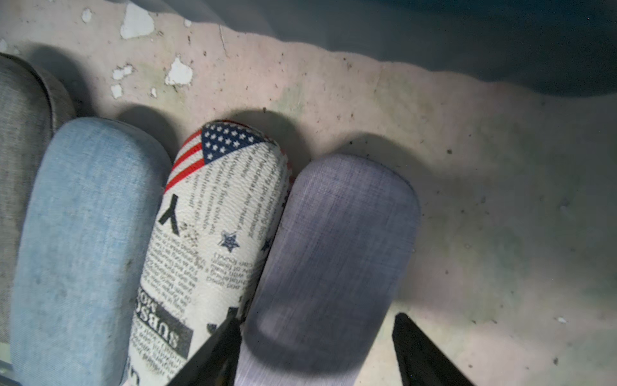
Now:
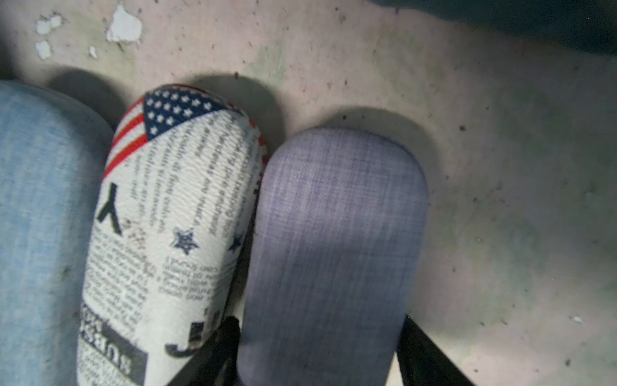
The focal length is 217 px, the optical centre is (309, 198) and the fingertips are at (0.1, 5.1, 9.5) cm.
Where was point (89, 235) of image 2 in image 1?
[150, 234]
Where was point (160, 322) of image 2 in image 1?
[205, 305]
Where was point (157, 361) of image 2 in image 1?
[200, 337]
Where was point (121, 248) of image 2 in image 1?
[178, 245]
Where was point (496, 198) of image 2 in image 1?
[481, 210]
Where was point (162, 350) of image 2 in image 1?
[204, 328]
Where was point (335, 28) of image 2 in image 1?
[343, 73]
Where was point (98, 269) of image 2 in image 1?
[156, 261]
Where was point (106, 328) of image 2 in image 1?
[160, 309]
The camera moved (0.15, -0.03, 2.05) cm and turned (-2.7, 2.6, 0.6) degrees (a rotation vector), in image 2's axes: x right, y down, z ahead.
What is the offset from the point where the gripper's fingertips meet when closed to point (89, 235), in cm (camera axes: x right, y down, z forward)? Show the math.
Same point in image 1: (150, 234)
Lens distortion: small
Without the rotation = (150, 234) rotated by (2.7, -2.6, -0.6) degrees = (136, 226)
Parallax in x = 136 - 89 = 47 px
Pixels from centre = 136 - 309 = -173 px
Depth = (focal length * move right - pixels from centre * move ahead) / parallax = (217 * 0.15 - (-173) * 2.05) / 47 = (32.55 - (-354.65)) / 47 = 387.2 / 47 = 8.2 cm
Right of the camera = (x - centre x) * depth / focal length = (89 - 309) * 8.2 / 217 = -8.3 cm
Down from the camera = (y - centre y) * depth / focal length = (235 - 198) * 8.2 / 217 = 1.4 cm
From the fingertips = (right, down, depth) - fingertips = (-8.3, 1.4, 8.2) - (0.1, 5.1, 9.5) = (-8.4, -3.7, -1.3) cm
Between the fingers? no
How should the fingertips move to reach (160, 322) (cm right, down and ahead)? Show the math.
Same point in image 1: (205, 305)
Lens distortion: small
Without the rotation = (205, 305) rotated by (2.7, -2.6, -0.6) degrees = (196, 296)
Parallax in x = 196 - 160 = 36 px
Pixels from centre = 196 - 309 = -113 px
Depth = (focal length * move right - pixels from centre * move ahead) / parallax = (217 * 0.15 - (-113) * 2.05) / 36 = (32.55 - (-231.65)) / 36 = 264.2 / 36 = 7.3 cm
Right of the camera: about -5.1 cm
Down from the camera: about 3.9 cm
From the fingertips = (right, down, depth) - fingertips = (-5.1, 3.9, 7.3) - (0.1, 5.1, 9.5) = (-5.2, -1.2, -2.2) cm
Between the fingers? no
